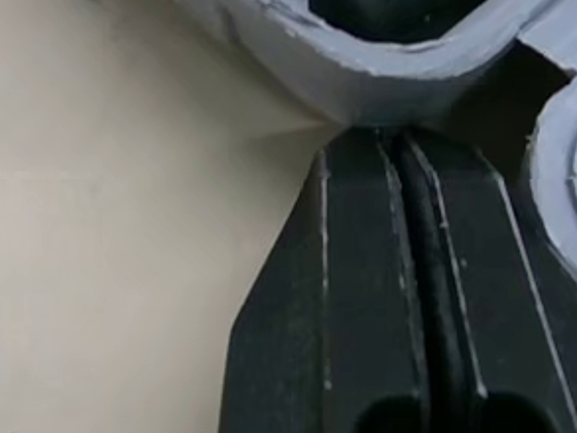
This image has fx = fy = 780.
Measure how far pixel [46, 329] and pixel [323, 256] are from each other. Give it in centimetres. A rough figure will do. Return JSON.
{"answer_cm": 5}
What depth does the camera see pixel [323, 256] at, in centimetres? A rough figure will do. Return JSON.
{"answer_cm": 6}
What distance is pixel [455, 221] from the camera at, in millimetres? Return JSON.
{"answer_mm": 69}
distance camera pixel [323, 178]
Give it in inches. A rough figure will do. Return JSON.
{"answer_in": 3}
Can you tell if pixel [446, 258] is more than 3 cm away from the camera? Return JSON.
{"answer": true}
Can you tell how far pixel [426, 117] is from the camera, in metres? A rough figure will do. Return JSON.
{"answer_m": 0.09}
